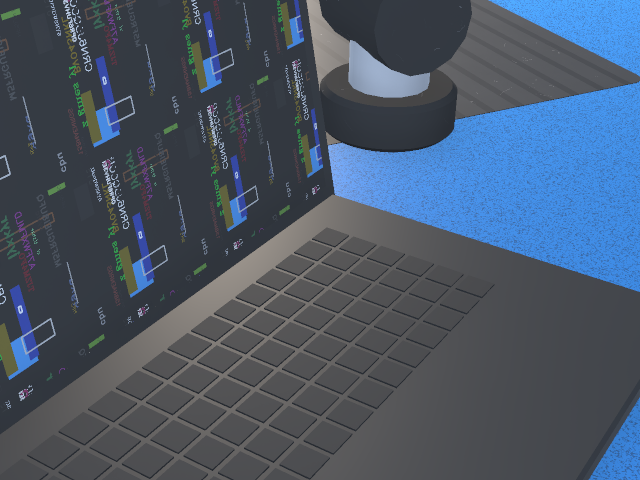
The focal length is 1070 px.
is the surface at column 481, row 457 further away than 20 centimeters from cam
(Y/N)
Y
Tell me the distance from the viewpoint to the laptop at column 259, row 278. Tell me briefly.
It's 59.5 centimeters away.
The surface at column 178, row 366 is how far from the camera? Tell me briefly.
Roughly 52.5 centimeters.
